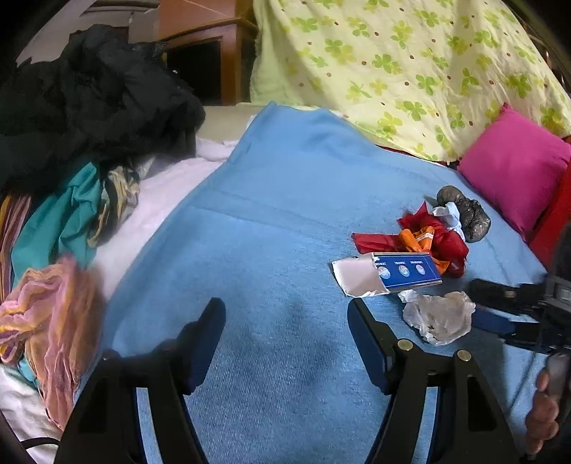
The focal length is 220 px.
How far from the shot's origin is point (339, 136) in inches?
19.18

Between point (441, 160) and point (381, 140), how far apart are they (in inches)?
11.41

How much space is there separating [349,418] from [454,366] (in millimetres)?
103

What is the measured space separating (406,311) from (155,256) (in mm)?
268

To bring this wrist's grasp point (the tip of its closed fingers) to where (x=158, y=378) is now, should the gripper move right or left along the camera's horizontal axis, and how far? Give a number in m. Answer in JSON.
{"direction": "left", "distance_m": 0.042}

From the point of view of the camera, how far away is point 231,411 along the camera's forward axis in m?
0.120

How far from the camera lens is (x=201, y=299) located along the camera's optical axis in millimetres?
187

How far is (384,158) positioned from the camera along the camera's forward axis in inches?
19.50

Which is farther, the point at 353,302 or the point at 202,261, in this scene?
the point at 202,261

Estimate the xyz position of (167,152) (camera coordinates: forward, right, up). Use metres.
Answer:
(0.411, -0.263, 0.207)

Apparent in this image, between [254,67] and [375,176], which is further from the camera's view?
[254,67]

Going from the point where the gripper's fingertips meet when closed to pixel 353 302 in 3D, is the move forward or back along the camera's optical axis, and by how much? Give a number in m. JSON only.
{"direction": "back", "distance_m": 0.024}

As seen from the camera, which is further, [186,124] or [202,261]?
[186,124]

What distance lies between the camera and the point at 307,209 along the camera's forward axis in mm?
295

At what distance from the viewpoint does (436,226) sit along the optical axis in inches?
9.18

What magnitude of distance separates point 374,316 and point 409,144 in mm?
723

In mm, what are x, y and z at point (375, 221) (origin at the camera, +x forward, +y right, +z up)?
(286, 127, 33)

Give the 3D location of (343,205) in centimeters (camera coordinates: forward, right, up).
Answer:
(30.8, 8.6, 5.7)

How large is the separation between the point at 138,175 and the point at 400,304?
0.496 meters

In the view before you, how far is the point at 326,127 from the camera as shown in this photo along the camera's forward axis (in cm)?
48.7

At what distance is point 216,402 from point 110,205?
304 mm

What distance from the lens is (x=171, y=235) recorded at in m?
0.245

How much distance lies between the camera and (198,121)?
481 millimetres

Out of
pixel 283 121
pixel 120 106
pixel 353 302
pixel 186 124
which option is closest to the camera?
pixel 353 302

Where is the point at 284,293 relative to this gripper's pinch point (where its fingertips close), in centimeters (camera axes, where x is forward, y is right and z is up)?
(6.7, 0.0, -0.9)

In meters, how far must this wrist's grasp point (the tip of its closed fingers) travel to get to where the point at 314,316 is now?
0.063

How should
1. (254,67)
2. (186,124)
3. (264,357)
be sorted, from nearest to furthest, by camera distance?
(264,357)
(186,124)
(254,67)
